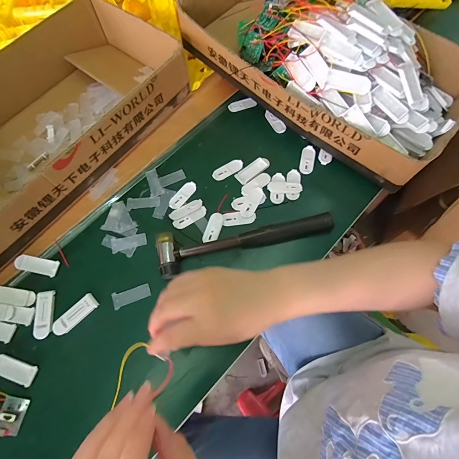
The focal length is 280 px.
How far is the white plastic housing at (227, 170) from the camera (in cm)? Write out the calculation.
Edge pixels: (213, 178), (242, 161)
Physical span parallel to the image plane ≈ 5.2 cm
Span in the image = √((242 - 213)² + (178 - 161)²) = 34 px
Depth = focal length × physical span / span in the image = 280 × 5.2 / 34 = 42.8 cm
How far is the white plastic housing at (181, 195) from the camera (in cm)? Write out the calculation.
Edge pixels: (194, 182), (171, 208)
Physical span parallel to the image plane ≈ 5.1 cm
Span in the image = √((194 - 171)² + (208 - 182)²) = 35 px
Depth = focal length × physical span / span in the image = 280 × 5.1 / 35 = 40.8 cm
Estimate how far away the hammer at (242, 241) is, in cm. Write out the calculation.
Edge pixels: (159, 264), (329, 213)
Physical span parallel to the image plane ≈ 24.1 cm
Span in the image = √((329 - 159)² + (264 - 213)²) = 177 px
Depth = focal length × physical span / span in the image = 280 × 24.1 / 177 = 38.1 cm
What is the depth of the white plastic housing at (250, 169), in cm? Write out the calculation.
Edge pixels: (237, 181), (267, 159)
Physical span parallel to the image plane ≈ 5.5 cm
Span in the image = √((267 - 237)² + (181 - 159)²) = 37 px
Depth = focal length × physical span / span in the image = 280 × 5.5 / 37 = 41.6 cm
